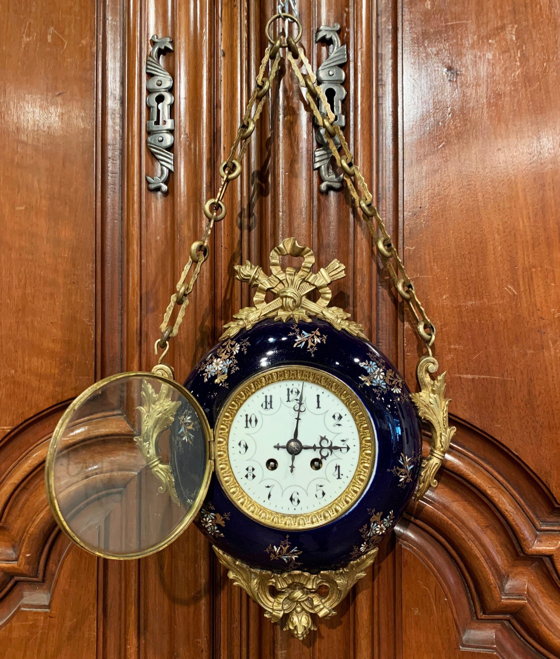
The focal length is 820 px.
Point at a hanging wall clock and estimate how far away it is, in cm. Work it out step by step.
Position in the image: (262, 420)
Edge pixels: (216, 553), (299, 23)
Size in pixels = sqrt((299 - 216)^2 + (553 - 23)^2) = 536 px
True size ≈ 45.1 cm
Distance = focal length * true size / size in pixels = 820 * 45.1 / 536 = 69.0 cm
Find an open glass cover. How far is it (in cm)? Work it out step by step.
Position in the image: (129, 465)
Edge pixels: (97, 553), (161, 377)
Size in pixels = sqrt((161 - 97)^2 + (553 - 377)^2) = 187 px
True size ≈ 15.3 cm
Distance = focal length * true size / size in pixels = 820 * 15.3 / 187 = 67.1 cm
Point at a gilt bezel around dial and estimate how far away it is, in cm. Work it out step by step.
Position in the image: (355, 479)
Edge pixels: (267, 525), (322, 371)
Size in pixels = sqrt((322 - 267)^2 + (525 - 371)^2) = 164 px
True size ≈ 13.8 cm
Distance = focal length * true size / size in pixels = 820 * 13.8 / 164 = 69.0 cm
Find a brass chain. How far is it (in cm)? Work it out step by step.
Position in the image: (344, 161)
Edge pixels: (276, 16), (429, 351)
Size in pixels = sqrt((429 - 276)^2 + (351 - 16)^2) = 368 px
True size ≈ 33.4 cm
Distance = focal length * true size / size in pixels = 820 * 33.4 / 368 = 74.4 cm
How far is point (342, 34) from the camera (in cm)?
79.4
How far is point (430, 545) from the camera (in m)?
0.779
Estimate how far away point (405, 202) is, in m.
0.793
